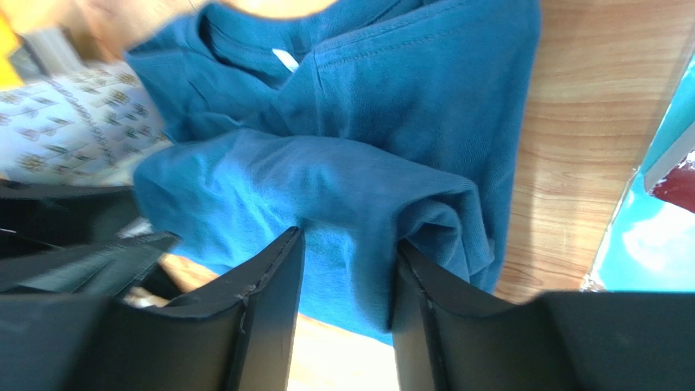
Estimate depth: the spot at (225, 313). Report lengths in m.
Looks like 0.062 meters.

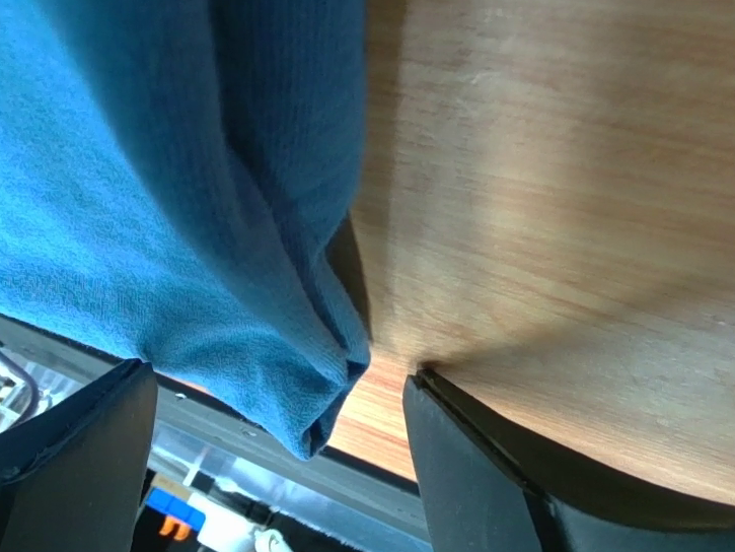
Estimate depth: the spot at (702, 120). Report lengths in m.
Looks like 0.061 meters.

